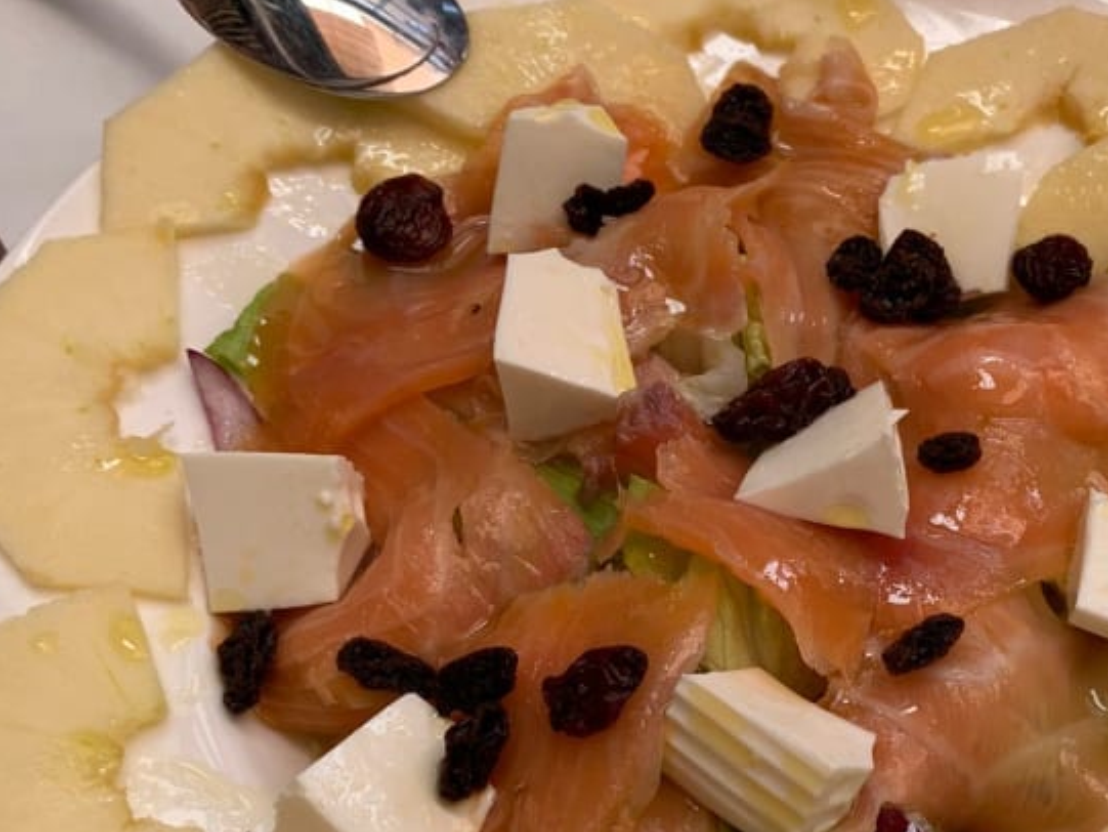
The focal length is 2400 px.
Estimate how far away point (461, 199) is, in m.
0.509
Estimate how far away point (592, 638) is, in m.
0.439
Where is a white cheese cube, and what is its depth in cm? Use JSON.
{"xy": [381, 816], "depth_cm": 40.8}
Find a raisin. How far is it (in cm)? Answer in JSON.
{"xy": [781, 404], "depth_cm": 46.0}
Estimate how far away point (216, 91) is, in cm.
50.9
